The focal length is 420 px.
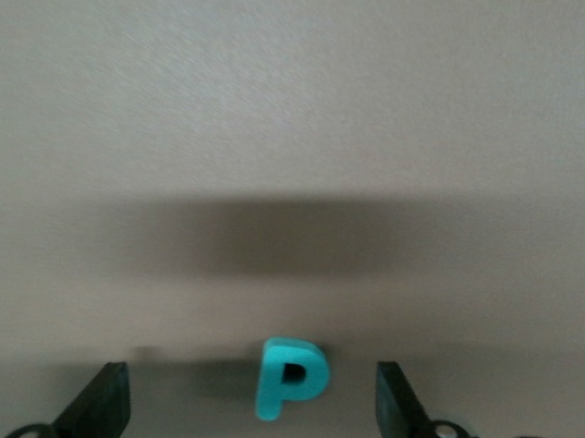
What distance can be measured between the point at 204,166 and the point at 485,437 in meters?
0.156

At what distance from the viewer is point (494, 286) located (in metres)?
0.164

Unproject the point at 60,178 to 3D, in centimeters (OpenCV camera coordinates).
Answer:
(-8.4, -1.5, 14.9)

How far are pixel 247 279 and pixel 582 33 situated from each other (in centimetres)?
15.0

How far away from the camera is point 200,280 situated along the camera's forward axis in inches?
6.23

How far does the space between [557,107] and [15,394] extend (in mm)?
232

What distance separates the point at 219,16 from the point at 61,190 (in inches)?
3.30

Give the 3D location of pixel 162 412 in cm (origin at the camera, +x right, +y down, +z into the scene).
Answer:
(-5.1, 7.7, 16.6)

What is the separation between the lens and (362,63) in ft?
0.488

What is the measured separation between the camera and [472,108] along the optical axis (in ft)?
0.503

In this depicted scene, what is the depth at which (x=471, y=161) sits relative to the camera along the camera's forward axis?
0.513 feet

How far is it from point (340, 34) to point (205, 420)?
15.5 cm

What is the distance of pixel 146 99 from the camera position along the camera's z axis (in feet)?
0.481

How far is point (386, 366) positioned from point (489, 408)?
0.200ft

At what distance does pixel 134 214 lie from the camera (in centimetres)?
15.3

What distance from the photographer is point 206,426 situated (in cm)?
16.8

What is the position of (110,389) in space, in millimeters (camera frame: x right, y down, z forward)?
(-58, 54, 133)

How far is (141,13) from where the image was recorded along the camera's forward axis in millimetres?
142
